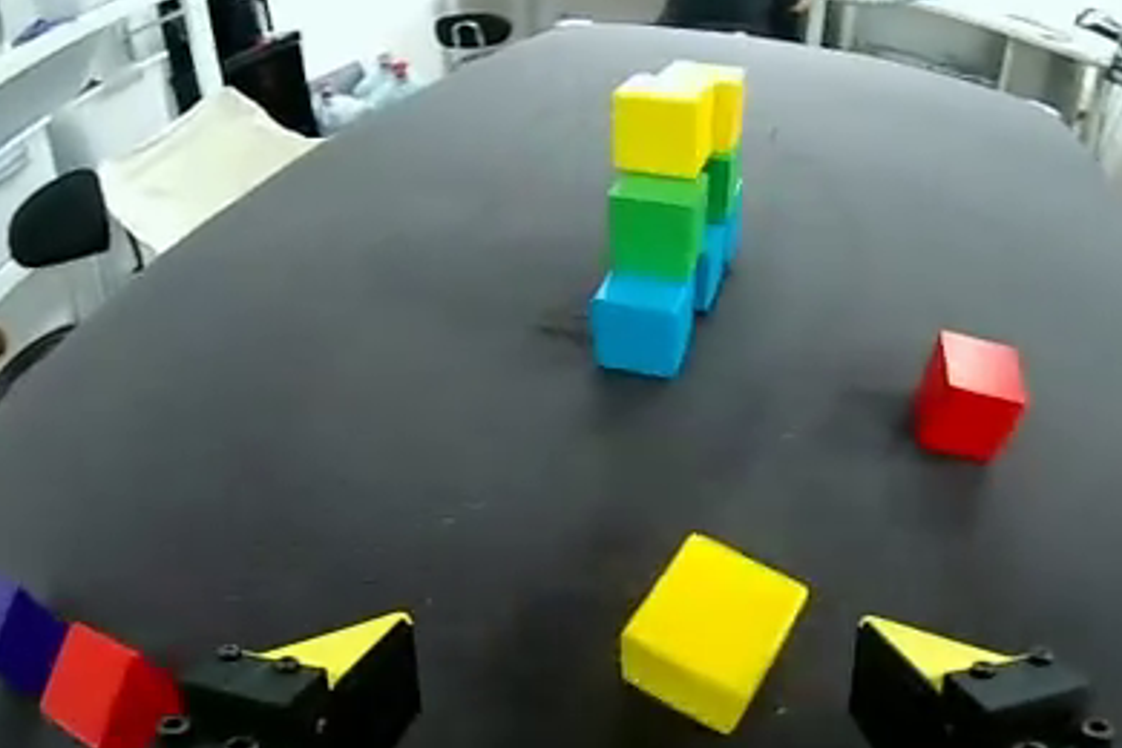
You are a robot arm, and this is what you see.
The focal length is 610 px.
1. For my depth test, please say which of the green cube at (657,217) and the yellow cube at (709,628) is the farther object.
the green cube
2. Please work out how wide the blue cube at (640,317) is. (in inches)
1.3 inches
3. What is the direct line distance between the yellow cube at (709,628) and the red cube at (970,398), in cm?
11.8 centimeters
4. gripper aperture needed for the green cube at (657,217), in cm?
3.1 centimeters
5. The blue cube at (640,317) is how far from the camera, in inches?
8.0 inches
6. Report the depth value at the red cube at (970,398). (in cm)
17.4 centimeters
